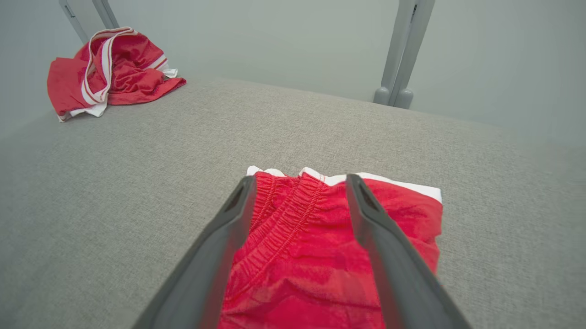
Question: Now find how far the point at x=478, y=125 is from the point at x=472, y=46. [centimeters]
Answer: ~31.9 cm

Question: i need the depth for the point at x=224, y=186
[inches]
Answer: ~9.0 in

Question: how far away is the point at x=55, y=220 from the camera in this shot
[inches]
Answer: ~8.7 in

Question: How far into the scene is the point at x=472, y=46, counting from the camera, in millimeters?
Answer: ~484 mm

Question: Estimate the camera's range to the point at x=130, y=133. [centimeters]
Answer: ~30.5 cm

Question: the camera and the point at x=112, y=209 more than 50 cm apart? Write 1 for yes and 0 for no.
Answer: 0

